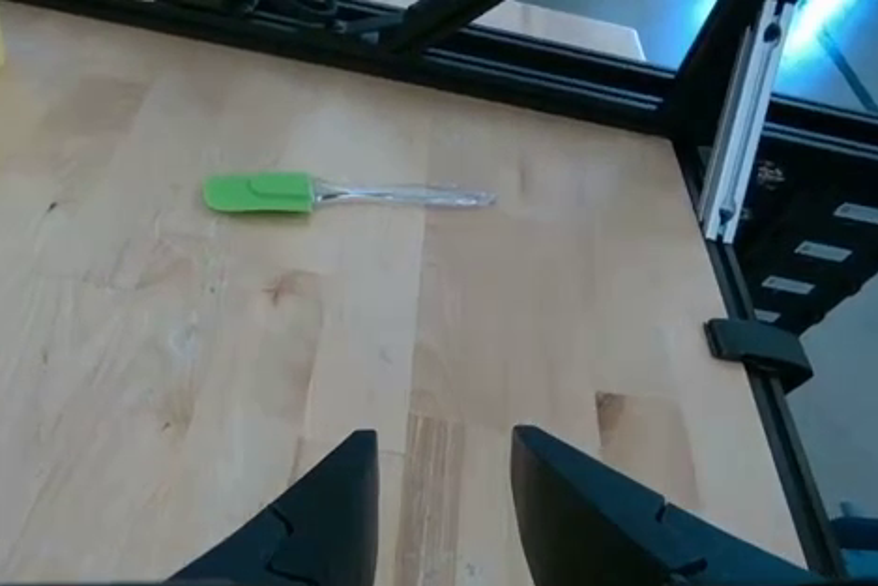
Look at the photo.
<question>How far the fingers are from the green spatula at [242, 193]?</question>
<answer>about 27.1 cm</answer>
